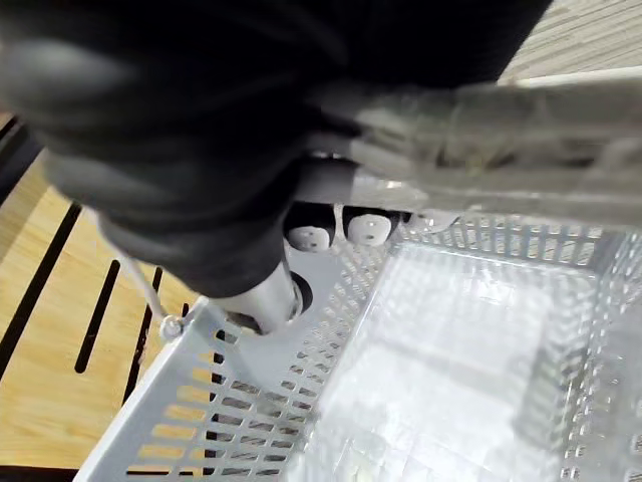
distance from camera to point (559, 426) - 0.218 m
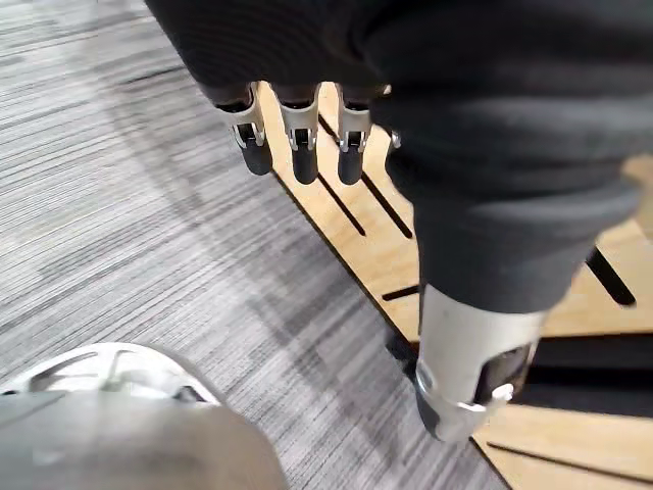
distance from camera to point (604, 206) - 0.061 m
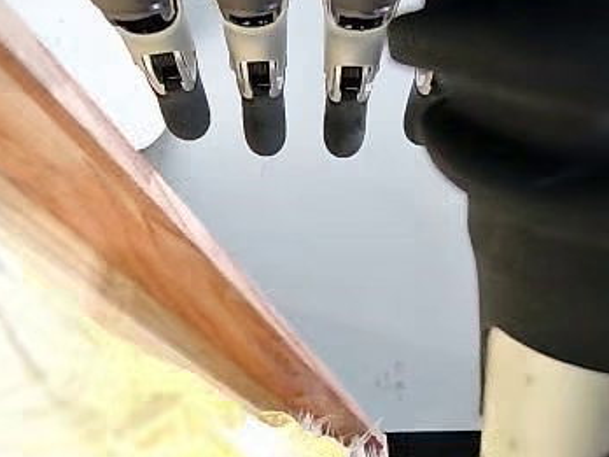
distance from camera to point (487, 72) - 0.063 m
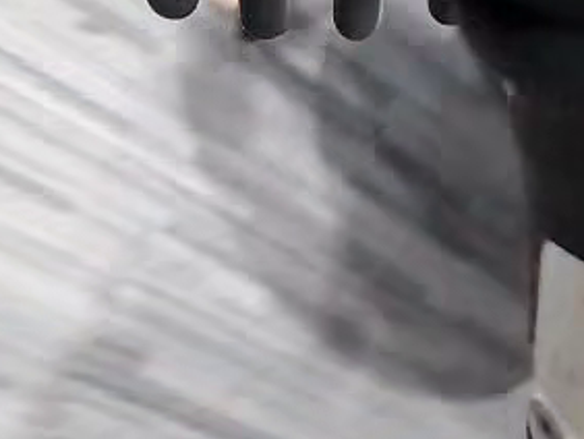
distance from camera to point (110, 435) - 0.636 m
